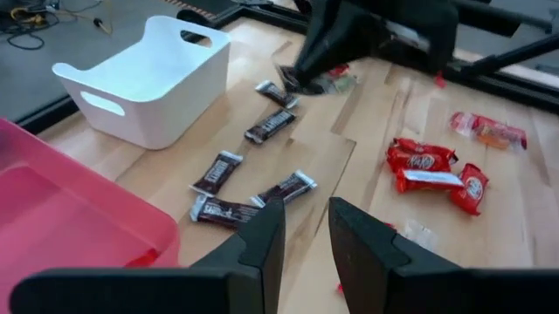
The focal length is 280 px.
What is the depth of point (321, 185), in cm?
34.3
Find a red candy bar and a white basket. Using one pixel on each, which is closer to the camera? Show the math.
Red candy bar: pixel (466, 197), depth ≈ 33.7 cm
White basket: pixel (146, 92), depth ≈ 42.4 cm
Compare the depths: 33.7 < 42.4
Answer: red candy bar
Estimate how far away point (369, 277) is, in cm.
7.0
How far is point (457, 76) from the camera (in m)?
0.55
